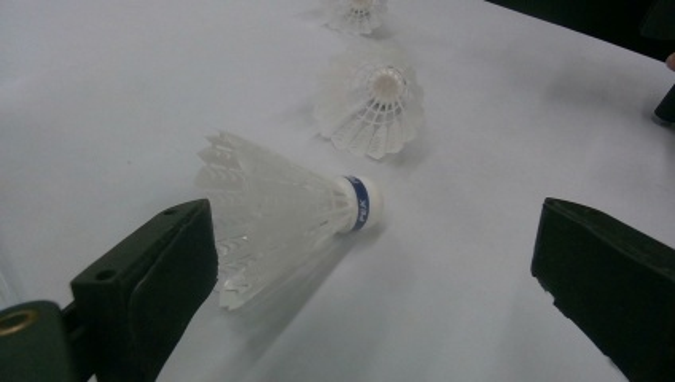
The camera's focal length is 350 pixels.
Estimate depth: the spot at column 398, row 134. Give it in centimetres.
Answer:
21.0 cm
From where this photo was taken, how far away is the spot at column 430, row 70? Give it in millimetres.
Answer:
300 mm
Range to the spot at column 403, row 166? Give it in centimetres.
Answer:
20.8 cm
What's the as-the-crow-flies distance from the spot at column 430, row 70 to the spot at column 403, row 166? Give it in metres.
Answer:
0.134 m
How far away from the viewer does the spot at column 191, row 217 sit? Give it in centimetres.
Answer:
8.0 cm
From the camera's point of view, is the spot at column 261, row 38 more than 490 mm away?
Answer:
Nope
